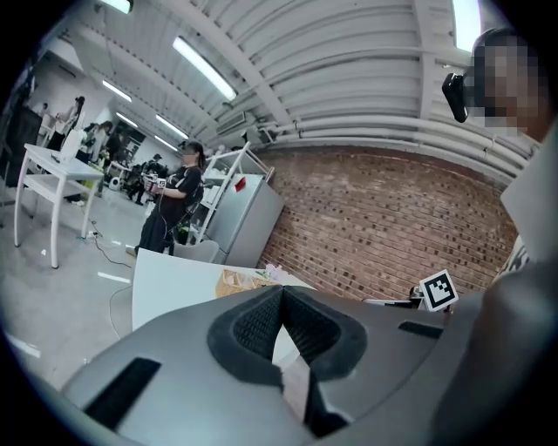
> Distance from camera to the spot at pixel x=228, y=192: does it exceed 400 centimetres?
no
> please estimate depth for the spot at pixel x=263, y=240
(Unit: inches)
63.6 inches from the camera.
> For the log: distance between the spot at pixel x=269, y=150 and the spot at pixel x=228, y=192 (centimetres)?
The distance is about 151.6 centimetres.
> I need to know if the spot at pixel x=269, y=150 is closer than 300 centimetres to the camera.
yes
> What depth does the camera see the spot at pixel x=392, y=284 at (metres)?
Its depth is about 0.904 metres.
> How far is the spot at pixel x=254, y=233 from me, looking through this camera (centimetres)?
It's 143.9 centimetres away.
